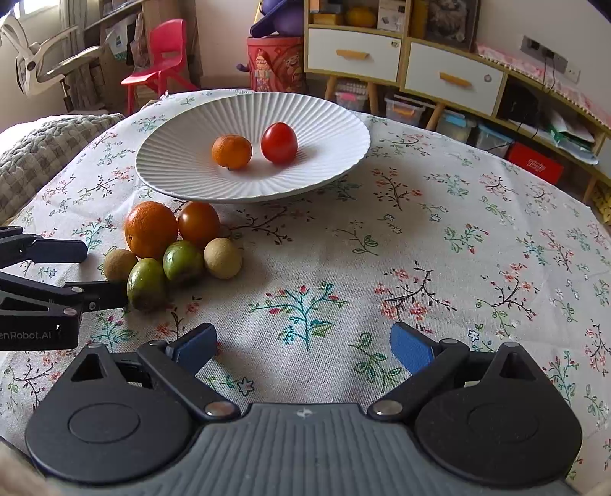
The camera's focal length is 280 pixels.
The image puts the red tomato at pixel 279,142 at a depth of 234 millimetres.
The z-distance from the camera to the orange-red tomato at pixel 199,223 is 178 millimetres.
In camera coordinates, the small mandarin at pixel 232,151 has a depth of 227 millimetres.
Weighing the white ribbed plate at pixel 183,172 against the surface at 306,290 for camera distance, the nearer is the surface at 306,290.
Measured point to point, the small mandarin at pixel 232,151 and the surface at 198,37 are 1621 millimetres apart.
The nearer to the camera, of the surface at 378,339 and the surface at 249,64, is the surface at 378,339.
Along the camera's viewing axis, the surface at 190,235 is 177 millimetres out.
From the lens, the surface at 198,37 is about 1183 millimetres away.
